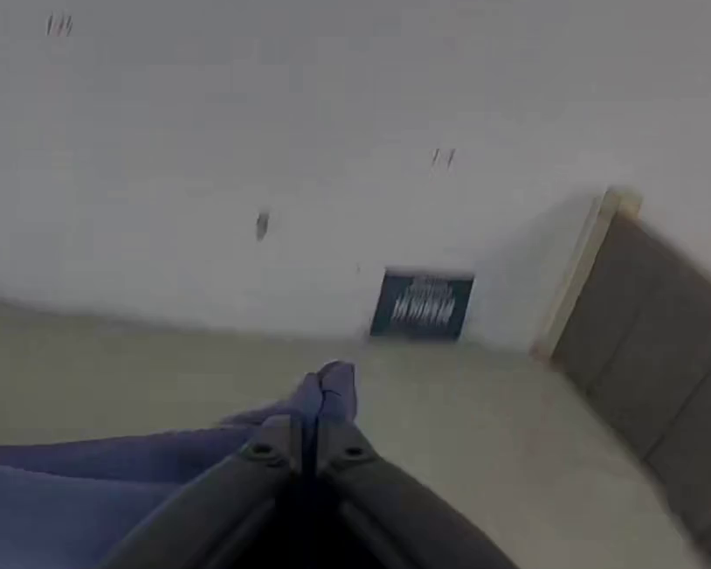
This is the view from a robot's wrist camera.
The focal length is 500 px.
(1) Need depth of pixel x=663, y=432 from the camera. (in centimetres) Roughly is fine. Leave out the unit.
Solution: 62
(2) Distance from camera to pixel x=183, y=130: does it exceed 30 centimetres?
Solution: Yep
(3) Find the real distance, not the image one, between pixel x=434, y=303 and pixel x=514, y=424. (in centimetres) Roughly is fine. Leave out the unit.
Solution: 30
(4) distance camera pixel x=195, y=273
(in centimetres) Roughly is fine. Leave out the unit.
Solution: 78
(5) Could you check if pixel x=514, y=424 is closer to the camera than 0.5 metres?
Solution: Nope
